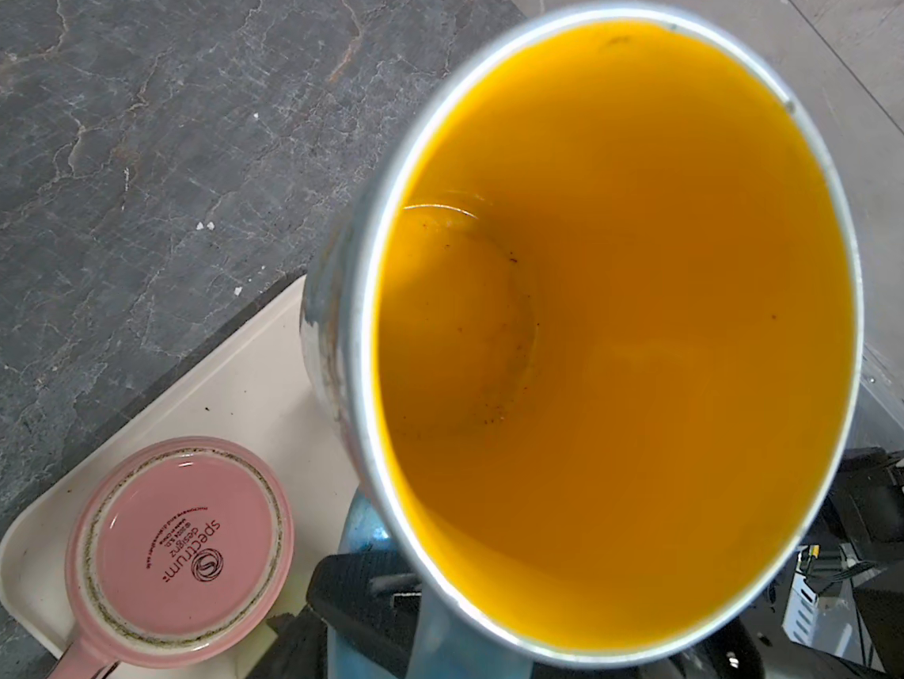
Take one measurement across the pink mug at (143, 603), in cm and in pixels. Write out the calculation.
True size ≈ 6.9 cm
Opposite edges: (89, 500), (177, 666)
Size in the image = √((177 − 89)² + (666 − 500)²) = 188 px
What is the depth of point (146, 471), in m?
0.221
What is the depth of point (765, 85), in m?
0.070
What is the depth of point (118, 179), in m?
0.378
